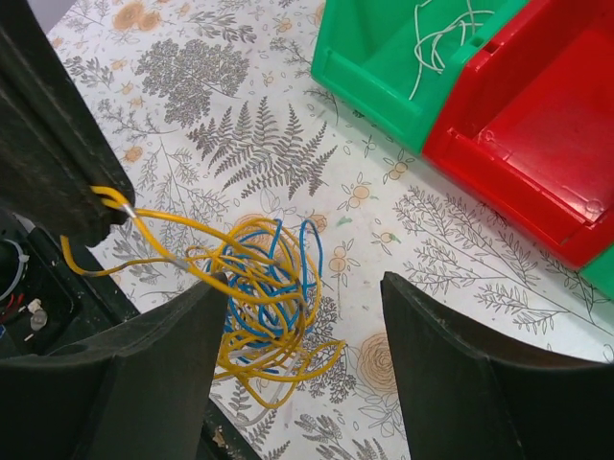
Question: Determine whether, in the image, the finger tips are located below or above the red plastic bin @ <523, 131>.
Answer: below

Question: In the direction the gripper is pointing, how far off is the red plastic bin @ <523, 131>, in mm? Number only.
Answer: 153

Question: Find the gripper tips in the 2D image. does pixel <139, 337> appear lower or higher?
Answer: lower

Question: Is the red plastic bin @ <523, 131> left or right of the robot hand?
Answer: right

